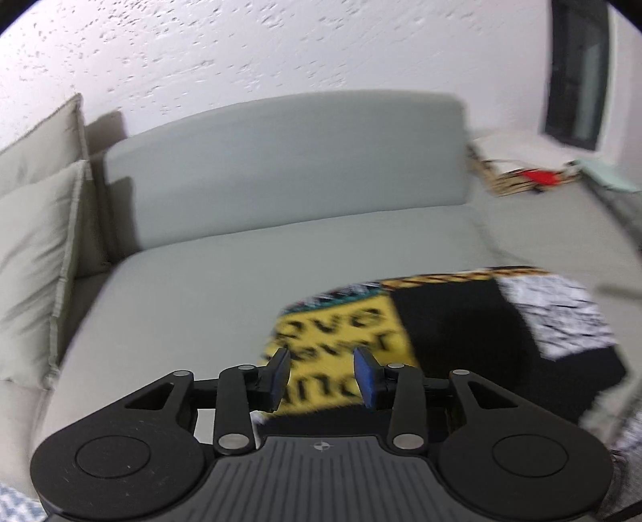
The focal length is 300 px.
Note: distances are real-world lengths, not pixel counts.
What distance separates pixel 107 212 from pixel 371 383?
0.749 metres

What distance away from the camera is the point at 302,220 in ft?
1.966

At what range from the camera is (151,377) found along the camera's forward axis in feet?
1.158

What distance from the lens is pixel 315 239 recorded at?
1.773 ft

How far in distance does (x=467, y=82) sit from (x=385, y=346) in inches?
26.95

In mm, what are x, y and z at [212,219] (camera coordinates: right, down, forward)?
(-240, -135, 591)

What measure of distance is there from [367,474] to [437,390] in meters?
0.049

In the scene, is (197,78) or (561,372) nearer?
(561,372)

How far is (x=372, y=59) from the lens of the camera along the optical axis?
0.531m

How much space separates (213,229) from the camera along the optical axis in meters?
0.598

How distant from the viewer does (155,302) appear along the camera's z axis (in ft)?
1.524

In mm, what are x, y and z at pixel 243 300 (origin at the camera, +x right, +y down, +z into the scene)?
(-127, 28, 448)

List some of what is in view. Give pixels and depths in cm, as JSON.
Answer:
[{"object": "folded garment", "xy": [454, 329], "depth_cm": 29.5}, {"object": "grey sofa seat", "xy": [193, 297], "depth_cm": 46.4}]

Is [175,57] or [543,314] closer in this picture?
[543,314]

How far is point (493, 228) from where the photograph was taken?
0.504 meters

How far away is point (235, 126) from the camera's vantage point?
527 millimetres

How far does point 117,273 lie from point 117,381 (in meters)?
0.301

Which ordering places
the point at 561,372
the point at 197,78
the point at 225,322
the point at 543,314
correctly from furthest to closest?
the point at 197,78 → the point at 225,322 → the point at 543,314 → the point at 561,372
